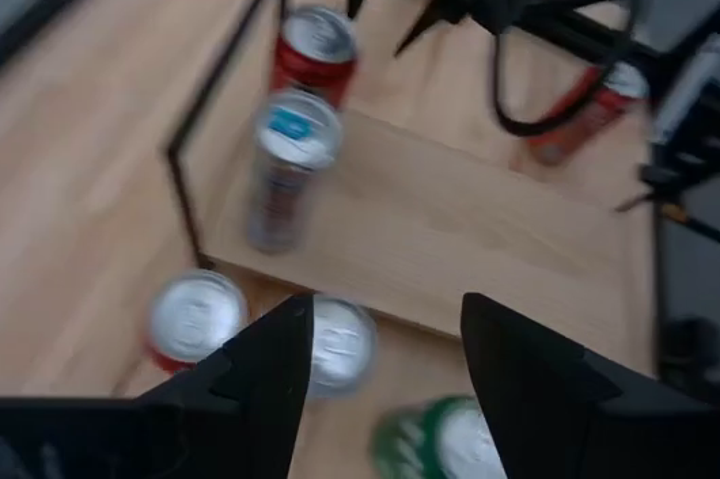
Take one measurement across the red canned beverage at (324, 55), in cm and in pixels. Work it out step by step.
True size ≈ 5.6 cm
Edge pixels: (278, 43), (356, 64)
Apparent size = sqrt((356 - 278)^2 + (64 - 43)^2) = 81 px
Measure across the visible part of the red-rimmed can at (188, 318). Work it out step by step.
True size ≈ 5.7 cm
Edge pixels: (150, 346), (235, 286)
Apparent size = sqrt((235 - 150)^2 + (346 - 286)^2) = 104 px
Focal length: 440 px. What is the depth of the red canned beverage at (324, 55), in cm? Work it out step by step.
Depth = focal length * true size / apparent size = 440 * 5.6 / 81 = 30.4 cm
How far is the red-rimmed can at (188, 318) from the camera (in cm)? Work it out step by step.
Depth = focal length * true size / apparent size = 440 * 5.7 / 104 = 24.1 cm
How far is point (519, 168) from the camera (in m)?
0.54
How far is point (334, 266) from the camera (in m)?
0.37
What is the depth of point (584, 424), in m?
0.06
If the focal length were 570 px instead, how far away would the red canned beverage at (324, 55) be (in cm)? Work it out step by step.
Depth = focal length * true size / apparent size = 570 * 5.6 / 81 = 39.4 cm
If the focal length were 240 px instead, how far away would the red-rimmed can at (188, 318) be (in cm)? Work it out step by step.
Depth = focal length * true size / apparent size = 240 * 5.7 / 104 = 13.2 cm
